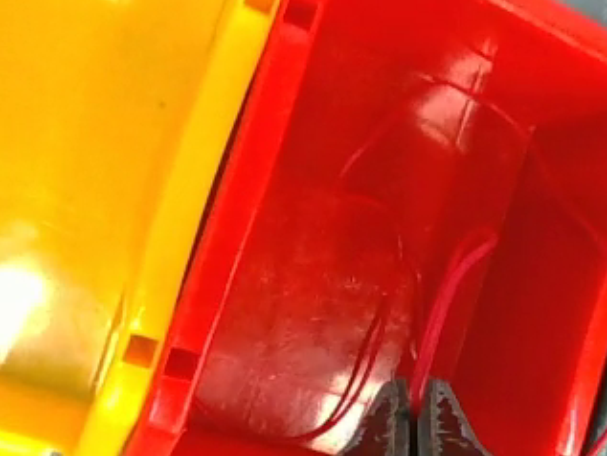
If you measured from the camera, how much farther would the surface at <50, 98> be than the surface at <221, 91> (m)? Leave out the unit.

0.065

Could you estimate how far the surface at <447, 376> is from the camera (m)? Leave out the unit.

0.273

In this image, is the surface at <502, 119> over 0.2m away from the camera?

yep

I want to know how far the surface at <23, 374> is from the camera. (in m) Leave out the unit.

0.248

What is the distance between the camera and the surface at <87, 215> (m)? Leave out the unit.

0.251

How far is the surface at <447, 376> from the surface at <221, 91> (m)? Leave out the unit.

0.143

